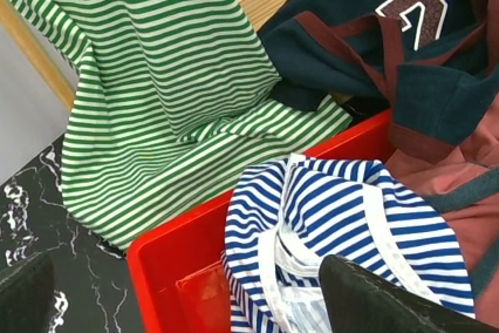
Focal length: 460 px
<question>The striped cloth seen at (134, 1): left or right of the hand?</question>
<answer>Left</answer>
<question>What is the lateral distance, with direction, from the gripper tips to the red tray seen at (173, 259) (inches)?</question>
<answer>0.9 in left</answer>
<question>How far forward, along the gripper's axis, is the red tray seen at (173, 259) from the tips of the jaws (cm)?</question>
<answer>Around 17.5 cm</answer>
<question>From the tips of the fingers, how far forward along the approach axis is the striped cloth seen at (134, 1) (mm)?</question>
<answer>Around 303 mm</answer>
